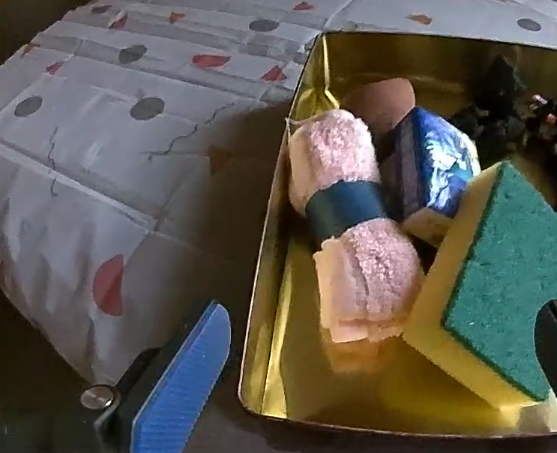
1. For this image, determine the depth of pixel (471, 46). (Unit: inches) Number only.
12.1
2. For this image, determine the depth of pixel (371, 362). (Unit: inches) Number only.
8.6
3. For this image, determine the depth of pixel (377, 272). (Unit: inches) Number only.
8.1
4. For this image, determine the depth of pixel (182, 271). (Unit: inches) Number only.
10.3
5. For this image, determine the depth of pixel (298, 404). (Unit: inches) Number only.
8.2
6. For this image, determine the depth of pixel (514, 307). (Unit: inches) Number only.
6.8
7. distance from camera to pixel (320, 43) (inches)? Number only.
12.6
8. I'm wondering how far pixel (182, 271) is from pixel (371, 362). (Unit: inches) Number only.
4.6
